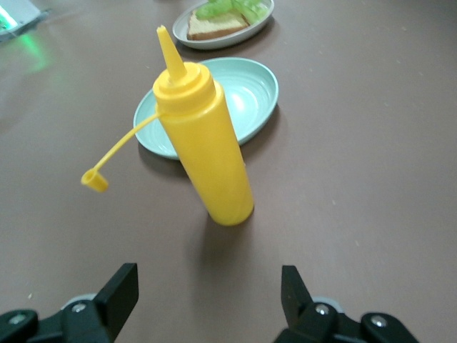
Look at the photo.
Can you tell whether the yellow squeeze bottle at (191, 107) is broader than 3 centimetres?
Yep
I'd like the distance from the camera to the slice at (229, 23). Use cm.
Roughly 49.8 centimetres
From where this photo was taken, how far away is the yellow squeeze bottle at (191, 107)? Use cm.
Roughly 16.2 centimetres
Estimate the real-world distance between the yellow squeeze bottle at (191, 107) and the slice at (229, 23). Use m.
Roughly 0.410 metres
